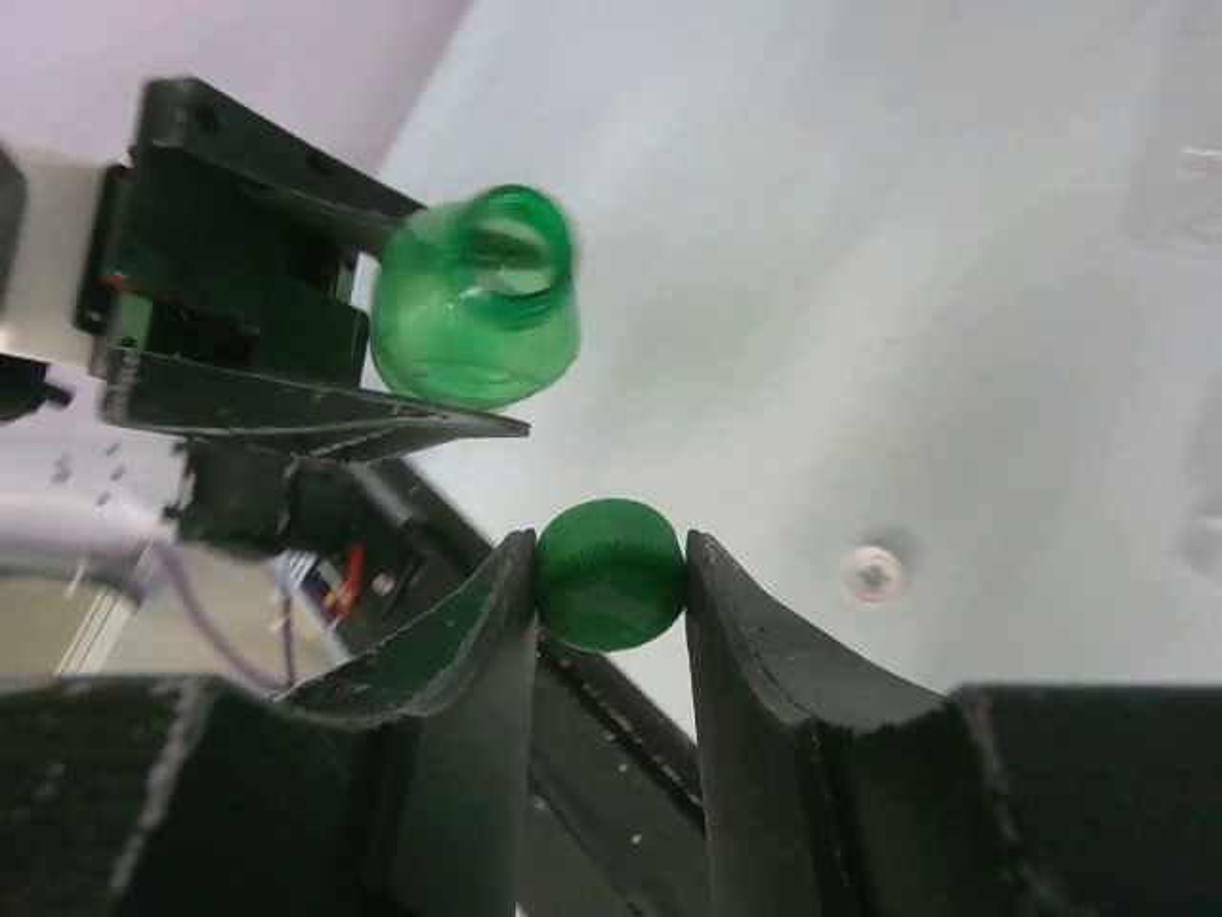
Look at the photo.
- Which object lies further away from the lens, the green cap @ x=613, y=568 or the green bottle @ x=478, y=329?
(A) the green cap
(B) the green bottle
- B
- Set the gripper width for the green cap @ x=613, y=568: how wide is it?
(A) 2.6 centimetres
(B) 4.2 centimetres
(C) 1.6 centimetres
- A
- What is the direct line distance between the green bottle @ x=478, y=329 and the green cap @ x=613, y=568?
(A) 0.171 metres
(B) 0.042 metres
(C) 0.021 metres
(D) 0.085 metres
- D
